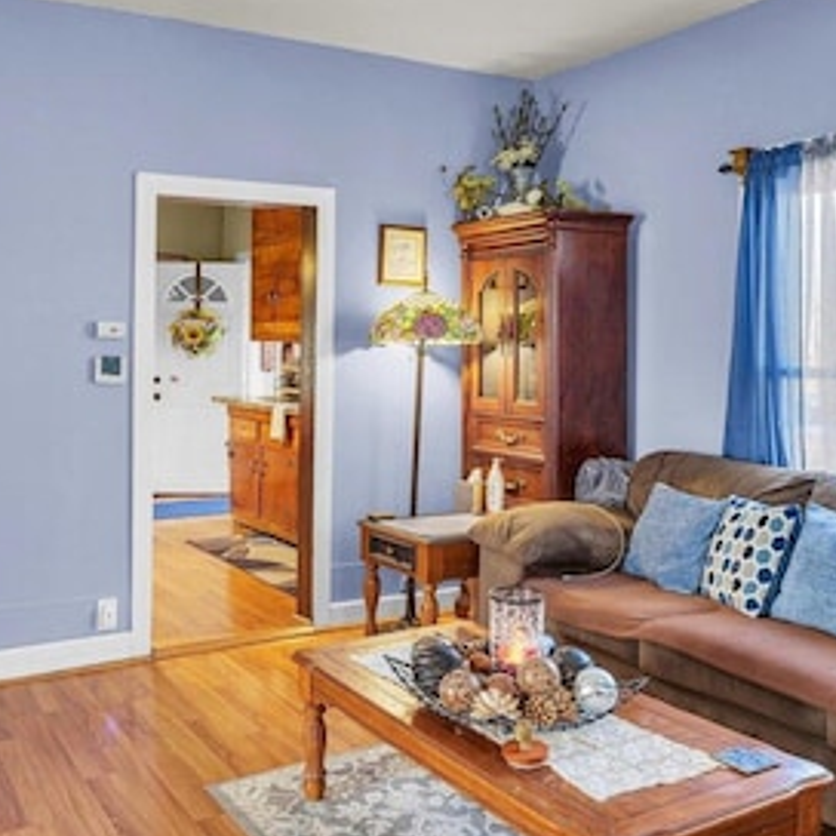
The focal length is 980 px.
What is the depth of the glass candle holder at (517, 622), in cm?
244.3
